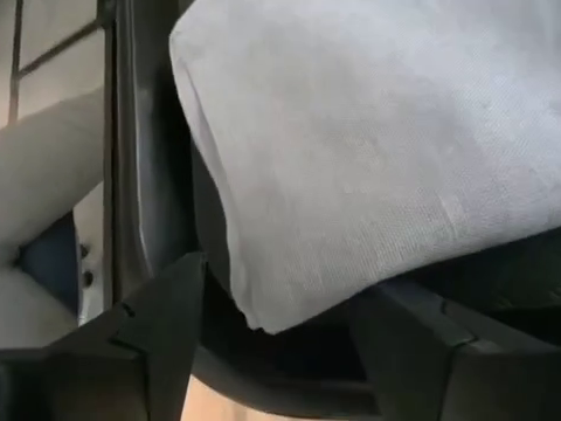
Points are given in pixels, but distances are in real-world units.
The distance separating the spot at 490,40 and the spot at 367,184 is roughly 2.2 inches.
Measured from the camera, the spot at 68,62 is 62.7 inches away.
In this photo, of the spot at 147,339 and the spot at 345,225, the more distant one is the spot at 345,225.
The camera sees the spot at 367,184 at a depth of 4.3 inches.
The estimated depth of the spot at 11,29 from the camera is 78.7 inches.
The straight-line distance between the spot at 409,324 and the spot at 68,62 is 75.3 inches.
